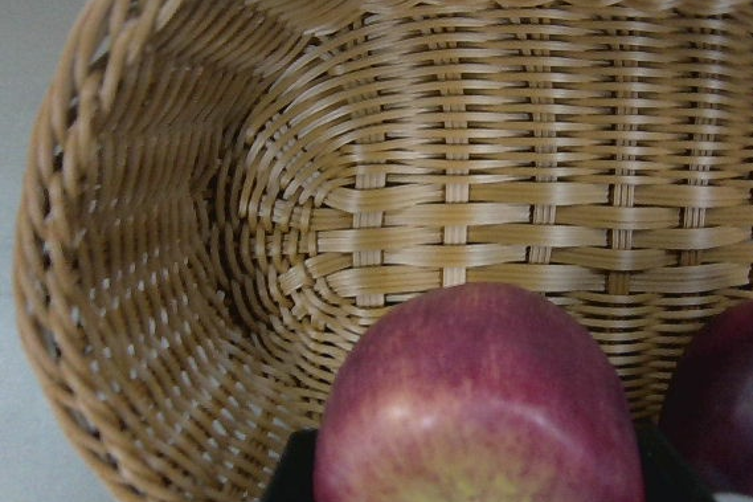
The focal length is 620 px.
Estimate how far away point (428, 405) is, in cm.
11.5
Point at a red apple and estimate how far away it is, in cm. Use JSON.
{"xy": [478, 425], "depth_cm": 11.3}
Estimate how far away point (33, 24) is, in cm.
21.3
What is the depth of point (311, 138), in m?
0.224
